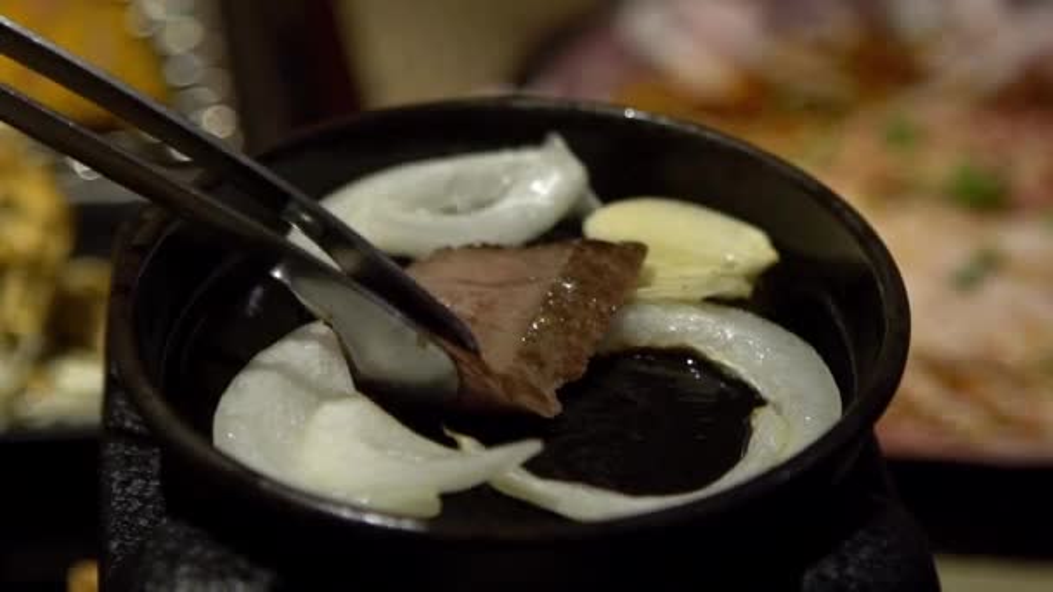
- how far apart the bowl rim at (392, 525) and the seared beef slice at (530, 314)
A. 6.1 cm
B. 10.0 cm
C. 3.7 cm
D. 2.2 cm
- A
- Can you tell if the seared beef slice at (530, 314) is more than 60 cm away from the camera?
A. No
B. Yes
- A
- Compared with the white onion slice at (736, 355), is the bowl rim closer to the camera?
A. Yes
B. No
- A
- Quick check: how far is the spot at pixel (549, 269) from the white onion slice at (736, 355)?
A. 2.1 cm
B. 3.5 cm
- B
